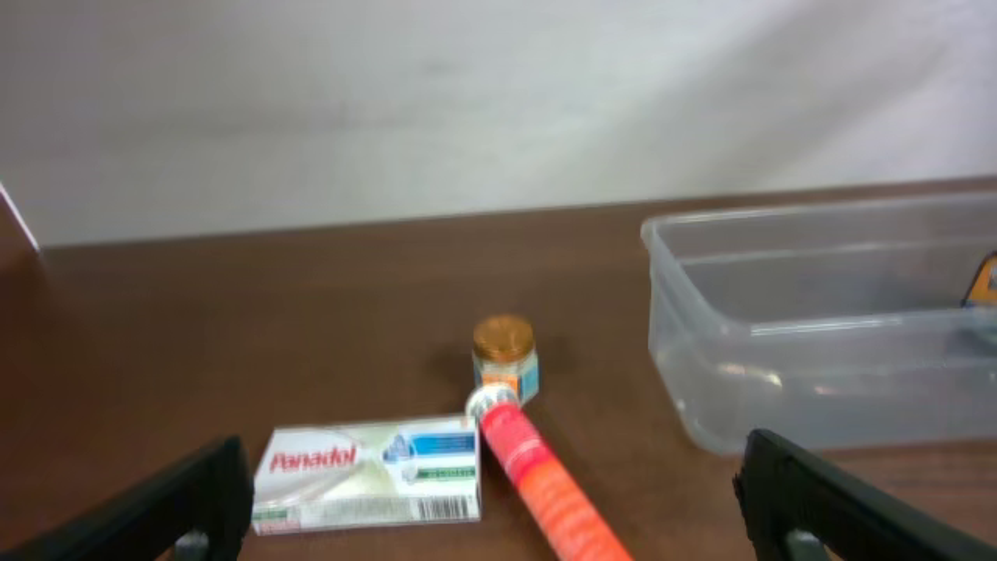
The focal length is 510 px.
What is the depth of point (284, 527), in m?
0.267
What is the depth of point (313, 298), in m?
0.480
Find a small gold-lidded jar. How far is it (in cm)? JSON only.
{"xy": [507, 365], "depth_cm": 32.0}
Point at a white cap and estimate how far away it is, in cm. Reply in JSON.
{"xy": [493, 395], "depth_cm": 30.6}
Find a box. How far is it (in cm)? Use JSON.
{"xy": [379, 474], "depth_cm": 26.6}
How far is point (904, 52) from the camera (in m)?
0.555
